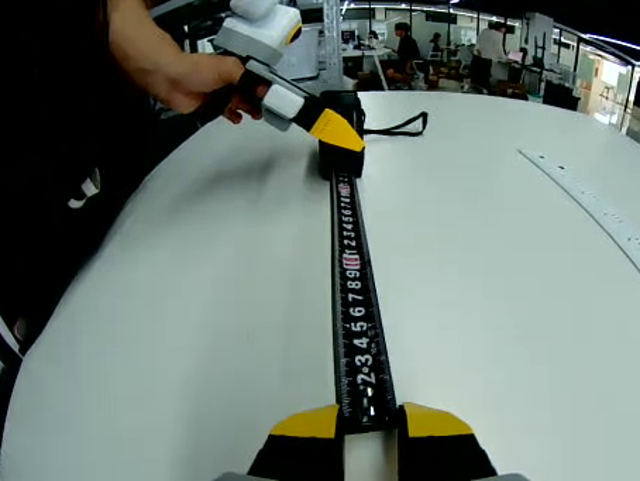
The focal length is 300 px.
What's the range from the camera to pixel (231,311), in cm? ~18 cm.
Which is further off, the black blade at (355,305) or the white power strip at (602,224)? The white power strip.
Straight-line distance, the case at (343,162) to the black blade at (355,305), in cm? ~17 cm.
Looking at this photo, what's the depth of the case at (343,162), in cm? ~28 cm.
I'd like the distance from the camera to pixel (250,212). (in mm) ~273 mm.
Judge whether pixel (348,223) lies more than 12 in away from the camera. No.
